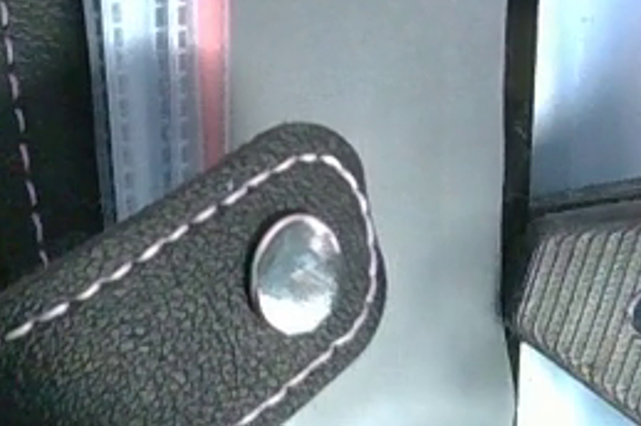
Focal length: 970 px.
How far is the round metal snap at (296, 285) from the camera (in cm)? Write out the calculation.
Physical size ≈ 1.0 cm
Edges: (296, 214), (296, 335)
Apparent size = 335 − 214 = 121 px
Distance from the camera = focal length × physical size ÷ apparent size = 970 × 1.0 ÷ 121 = 8.0 cm
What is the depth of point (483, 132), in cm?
12.0
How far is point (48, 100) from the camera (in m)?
0.082
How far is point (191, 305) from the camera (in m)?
0.073
